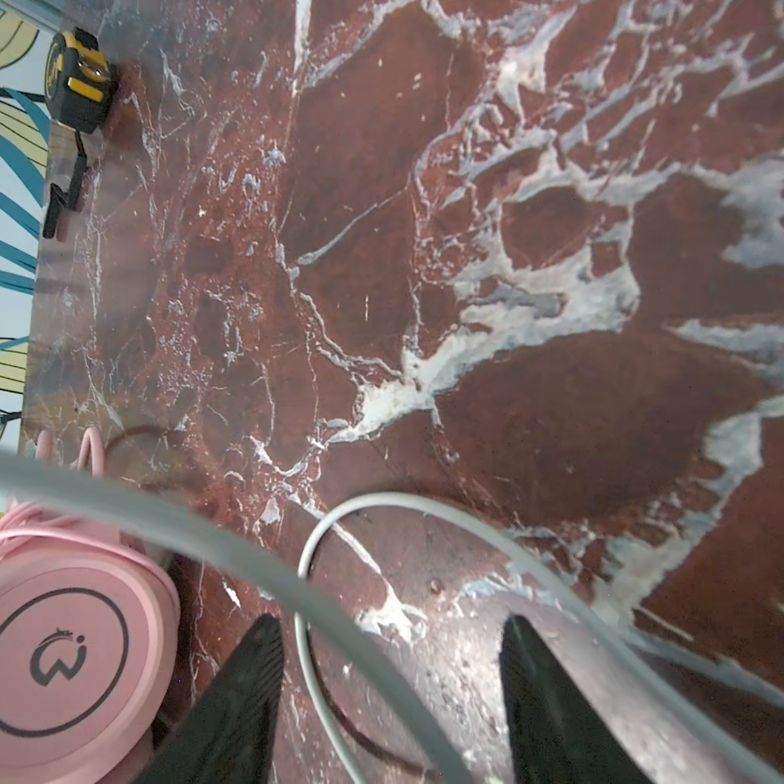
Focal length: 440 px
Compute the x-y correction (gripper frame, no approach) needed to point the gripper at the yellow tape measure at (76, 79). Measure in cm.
22.9 centimeters to the left / 13.0 centimeters up

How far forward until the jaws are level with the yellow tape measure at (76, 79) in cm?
about 33.4 centimeters

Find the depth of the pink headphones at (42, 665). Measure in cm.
about 18.7 centimeters

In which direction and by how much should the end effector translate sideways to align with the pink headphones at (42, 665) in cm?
14.4 centimeters to the left

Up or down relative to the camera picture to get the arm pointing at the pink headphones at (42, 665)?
down

